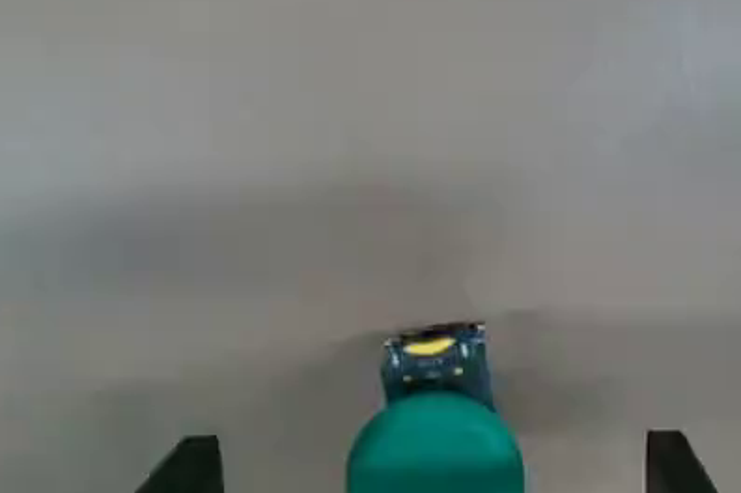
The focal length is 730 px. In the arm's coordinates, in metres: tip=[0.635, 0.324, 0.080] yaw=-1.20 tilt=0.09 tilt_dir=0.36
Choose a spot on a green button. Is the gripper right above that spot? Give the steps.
Green button: at (435, 473)
Going straight down, the gripper lands at: (441, 433)
Error right in the picture: about -0.001 m
Error up in the picture: about -0.009 m
Picture right, in the arm's axes = (cos(yaw), sin(yaw)) = (cos(-1.20), sin(-1.20)) = (0.362, -0.932)
Picture up, in the arm's axes = (-sin(yaw), cos(yaw)) = (0.932, 0.362)
Move = error right * picture right + error up * picture up = -0.001 * (0.362, -0.932) + (-0.009) * (0.932, 0.362) = (-0.009, -0.002) m
New position = tip + move = (0.635, 0.324) + (-0.009, -0.002) = (0.626, 0.322) m
Length of the move = sqrt((-0.009)^2 + (-0.002)^2) = 0.009 m
Lined up (within 0.02 m)? 0.009 < 0.02, so yes
